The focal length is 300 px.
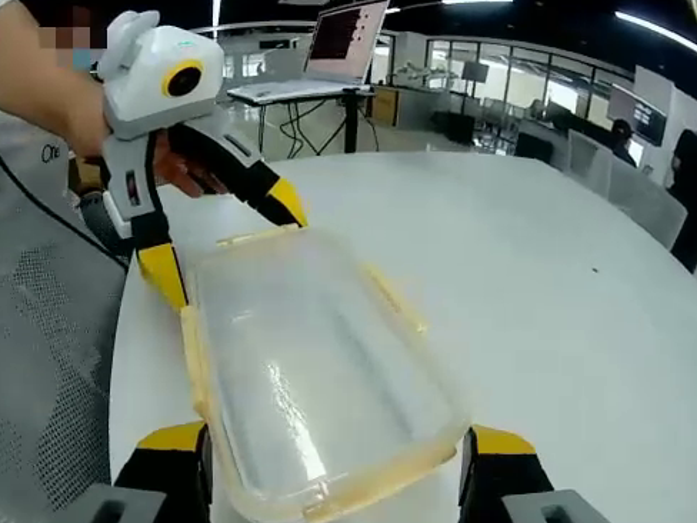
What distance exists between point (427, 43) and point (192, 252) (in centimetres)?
683.3

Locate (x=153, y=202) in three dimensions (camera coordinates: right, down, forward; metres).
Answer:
(-0.117, -0.038, 0.152)

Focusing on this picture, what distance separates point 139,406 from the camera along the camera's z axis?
0.158 meters

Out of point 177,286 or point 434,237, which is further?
point 434,237

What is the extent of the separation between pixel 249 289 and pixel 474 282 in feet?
0.759

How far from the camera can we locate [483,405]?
0.603 ft

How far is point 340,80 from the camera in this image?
0.638 m

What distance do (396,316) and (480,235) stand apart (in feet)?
0.951

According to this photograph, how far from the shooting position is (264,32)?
14.510 feet

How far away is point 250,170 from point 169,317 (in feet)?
0.485

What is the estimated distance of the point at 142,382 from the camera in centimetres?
17.5

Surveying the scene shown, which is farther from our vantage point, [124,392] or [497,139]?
[497,139]

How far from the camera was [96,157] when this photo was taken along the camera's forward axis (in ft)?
0.510

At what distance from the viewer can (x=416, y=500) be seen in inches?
5.14

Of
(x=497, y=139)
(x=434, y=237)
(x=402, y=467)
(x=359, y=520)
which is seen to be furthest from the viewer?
(x=497, y=139)

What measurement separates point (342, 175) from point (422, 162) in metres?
0.217

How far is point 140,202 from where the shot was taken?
14.6 centimetres

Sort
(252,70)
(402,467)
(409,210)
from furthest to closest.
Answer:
(252,70) > (409,210) > (402,467)

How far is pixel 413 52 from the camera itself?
4994mm

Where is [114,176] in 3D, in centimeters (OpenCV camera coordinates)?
(-14.2, -5.5, 13.9)

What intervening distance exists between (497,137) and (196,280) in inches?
203.53

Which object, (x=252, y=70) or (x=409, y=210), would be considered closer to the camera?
(x=409, y=210)

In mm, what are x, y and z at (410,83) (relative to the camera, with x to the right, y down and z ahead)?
(1126, -3155, 4582)
